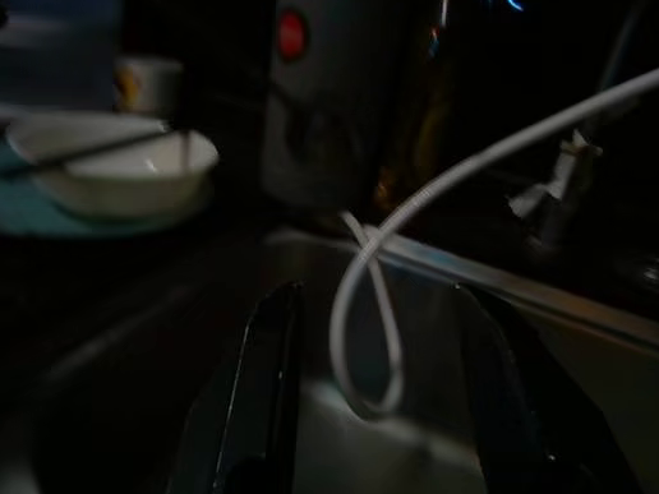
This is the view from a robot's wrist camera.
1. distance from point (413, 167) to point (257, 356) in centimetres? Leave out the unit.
46.4
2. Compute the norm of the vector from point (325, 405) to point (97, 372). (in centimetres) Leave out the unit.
28.1
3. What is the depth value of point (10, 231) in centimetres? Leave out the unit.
36.8
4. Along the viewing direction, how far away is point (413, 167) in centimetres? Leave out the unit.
52.5
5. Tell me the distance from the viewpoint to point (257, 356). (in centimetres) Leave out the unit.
8.2
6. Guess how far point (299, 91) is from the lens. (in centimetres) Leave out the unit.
46.6
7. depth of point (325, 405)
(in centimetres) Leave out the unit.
56.4
